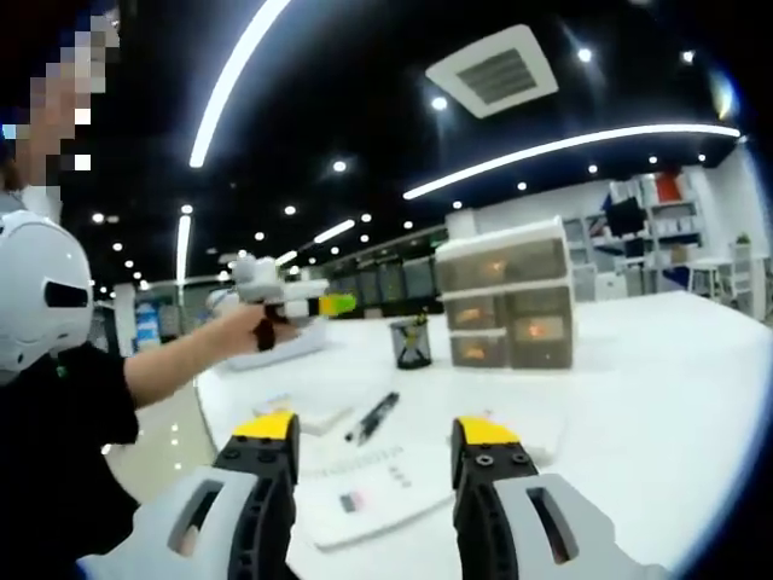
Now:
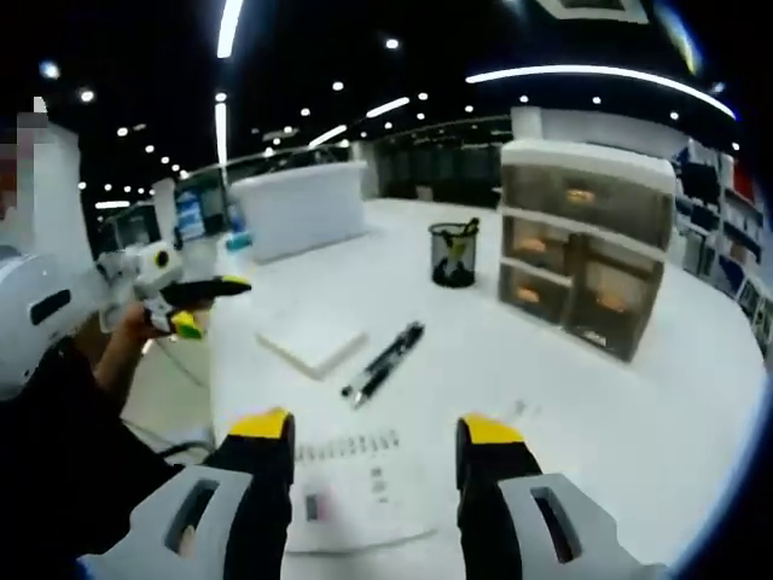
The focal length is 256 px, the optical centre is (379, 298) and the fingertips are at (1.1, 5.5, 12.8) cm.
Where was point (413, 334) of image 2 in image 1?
[392, 399]
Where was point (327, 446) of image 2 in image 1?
[345, 464]
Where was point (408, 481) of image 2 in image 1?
[420, 469]
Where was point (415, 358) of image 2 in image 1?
[397, 412]
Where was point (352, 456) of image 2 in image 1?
[368, 465]
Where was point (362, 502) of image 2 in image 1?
[386, 490]
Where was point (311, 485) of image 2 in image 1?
[339, 489]
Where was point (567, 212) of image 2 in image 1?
[490, 281]
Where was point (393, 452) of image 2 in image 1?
[402, 455]
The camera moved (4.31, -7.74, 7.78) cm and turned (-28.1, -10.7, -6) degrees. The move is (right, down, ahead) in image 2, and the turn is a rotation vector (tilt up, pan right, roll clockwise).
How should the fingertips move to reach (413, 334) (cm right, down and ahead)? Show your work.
In image 1: (392, 399)
Lens distortion: too large to triangulate
Depth ≈ 30.8 cm
Right of the camera = (x − centre x) × depth ÷ focal length = (413 − 379) × 30.8 ÷ 256 = 4.1 cm
Down from the camera = (y − centre y) × depth ÷ focal length = (334 − 298) × 30.8 ÷ 256 = 4.3 cm
Offset = (right, down, depth) − fingertips = (4.1, 4.3, 30.8) − (1.1, 5.5, 12.8) = (3.0, -1.2, 18.0) cm
If I closed now, would that point be between the fingertips? no
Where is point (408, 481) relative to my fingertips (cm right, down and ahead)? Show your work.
In image 1: (420, 469)
Lens distortion: significant, but it mostly cancels in the depth
With the camera's turn undone = (420, 469) rotated by (28.1, 10.7, 6) degrees = (450, 331)
Parallax in y = 331 − 481 = -150 px
Pixels from centre = 331 − 298 = 33 px
Depth = (focal length × move down − pixels from centre × move ahead) ÷ parallax = (256 × (-7.74) − 33 × 7.78) ÷ (-150) = (-1981.44 − 256.74) ÷ (-150) = -2238.18 ÷ (-150) = 14.9 cm
Right of the camera ≈ 2.1 cm
Down from the camera ≈ 13.1 cm
Offset = (right, down, depth) − fingertips = (2.1, 13.1, 14.9) − (1.1, 5.5, 12.8) = (1.0, 7.6, 2.1) cm
If I closed now, would that point be between the fingertips? no
